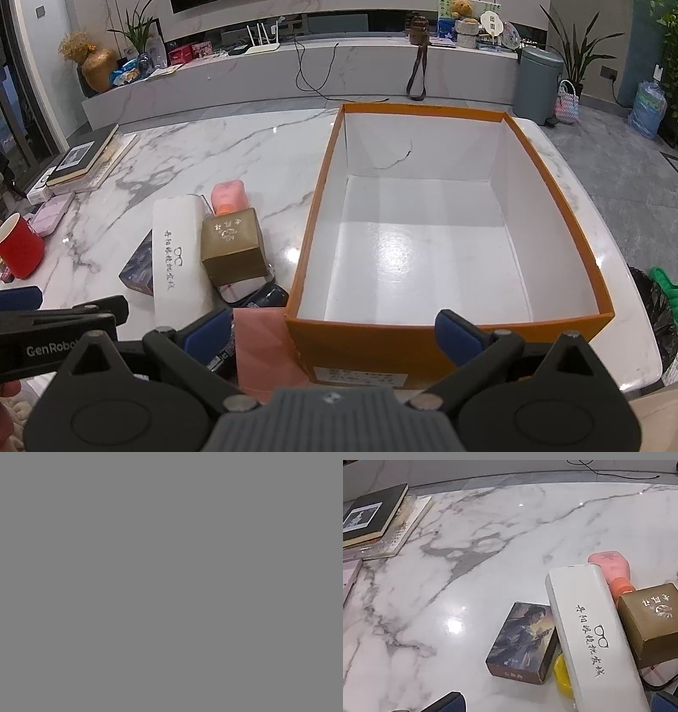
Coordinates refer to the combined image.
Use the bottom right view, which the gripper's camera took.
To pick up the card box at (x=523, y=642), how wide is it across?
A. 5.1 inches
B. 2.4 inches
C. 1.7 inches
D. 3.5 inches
B. 2.4 inches
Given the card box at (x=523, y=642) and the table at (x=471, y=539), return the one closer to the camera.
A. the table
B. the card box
B. the card box
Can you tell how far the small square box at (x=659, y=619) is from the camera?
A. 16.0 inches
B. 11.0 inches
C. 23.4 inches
B. 11.0 inches
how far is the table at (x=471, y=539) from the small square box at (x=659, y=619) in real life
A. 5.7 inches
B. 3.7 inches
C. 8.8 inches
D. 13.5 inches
D. 13.5 inches
